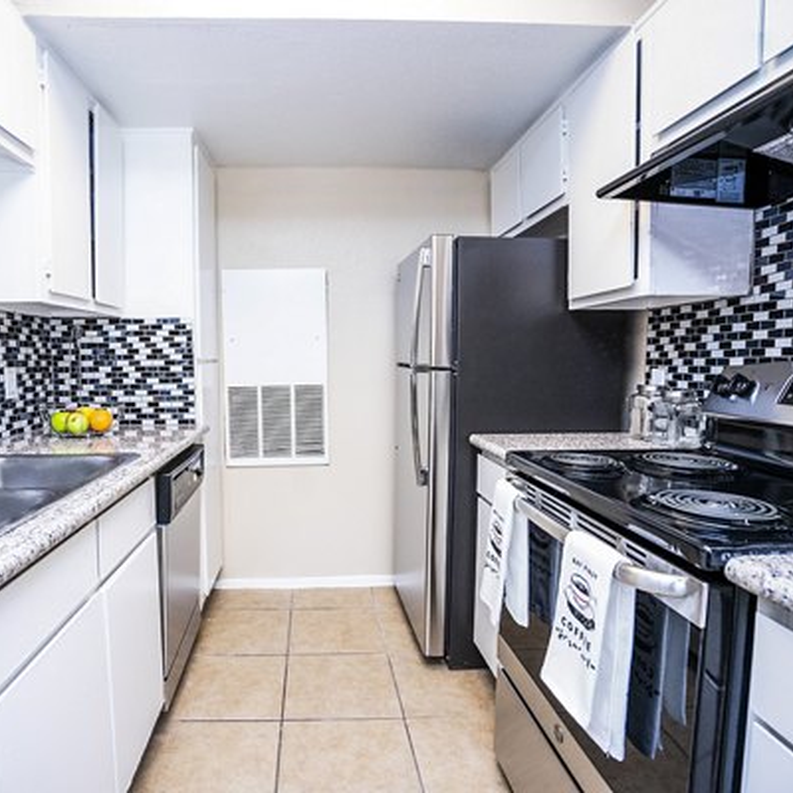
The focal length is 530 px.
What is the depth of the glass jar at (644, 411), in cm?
183.0
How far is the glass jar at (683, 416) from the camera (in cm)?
169.8
